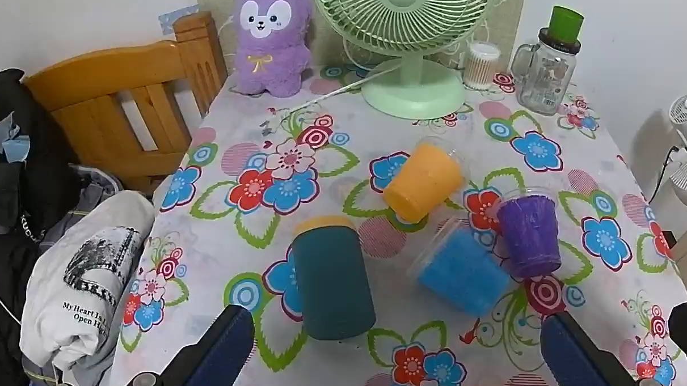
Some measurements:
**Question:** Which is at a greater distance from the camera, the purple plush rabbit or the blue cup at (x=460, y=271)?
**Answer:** My answer is the purple plush rabbit.

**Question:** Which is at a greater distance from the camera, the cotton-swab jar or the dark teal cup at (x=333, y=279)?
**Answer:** My answer is the cotton-swab jar.

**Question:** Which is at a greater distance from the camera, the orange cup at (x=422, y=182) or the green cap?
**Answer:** My answer is the green cap.

